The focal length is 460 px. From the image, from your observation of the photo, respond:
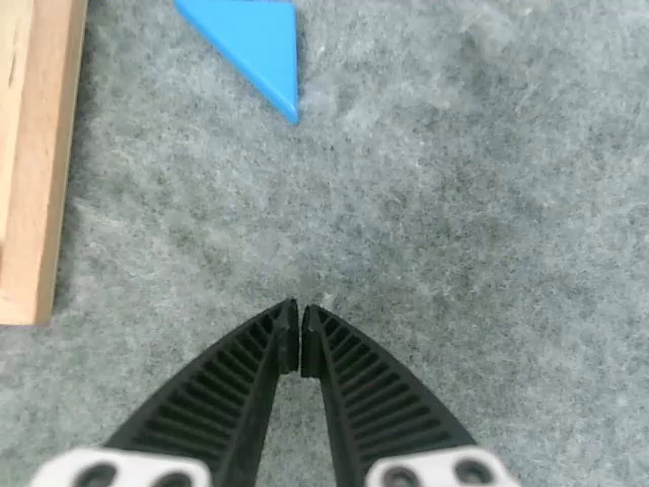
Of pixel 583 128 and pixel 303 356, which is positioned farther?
pixel 583 128

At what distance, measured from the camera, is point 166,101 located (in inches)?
5.35

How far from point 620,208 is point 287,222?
11.5 cm

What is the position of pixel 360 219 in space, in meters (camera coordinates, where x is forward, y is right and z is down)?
(0.143, 0.008, -0.008)

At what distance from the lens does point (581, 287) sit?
0.15 meters

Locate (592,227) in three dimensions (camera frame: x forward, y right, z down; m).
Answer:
(0.157, 0.088, -0.006)

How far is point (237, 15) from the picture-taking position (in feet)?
0.44

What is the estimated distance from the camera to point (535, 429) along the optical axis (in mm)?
150

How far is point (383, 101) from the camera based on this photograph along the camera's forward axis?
146 millimetres

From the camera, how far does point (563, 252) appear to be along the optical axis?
0.15 m

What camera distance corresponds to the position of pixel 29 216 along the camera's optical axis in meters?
0.12

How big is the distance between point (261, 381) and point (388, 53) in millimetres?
108

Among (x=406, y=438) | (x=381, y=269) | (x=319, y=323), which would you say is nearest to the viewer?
(x=406, y=438)

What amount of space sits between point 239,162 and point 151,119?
0.092 feet

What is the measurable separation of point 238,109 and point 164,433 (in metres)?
0.10

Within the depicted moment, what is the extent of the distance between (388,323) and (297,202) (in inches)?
1.86

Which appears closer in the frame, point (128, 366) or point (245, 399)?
point (245, 399)

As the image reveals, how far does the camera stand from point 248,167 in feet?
0.46

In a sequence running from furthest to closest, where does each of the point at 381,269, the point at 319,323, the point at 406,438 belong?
the point at 381,269 > the point at 319,323 > the point at 406,438

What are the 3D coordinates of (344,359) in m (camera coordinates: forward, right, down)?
(0.104, 0.002, 0.026)

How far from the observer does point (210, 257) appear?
0.14 metres

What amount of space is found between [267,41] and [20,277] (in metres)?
0.09
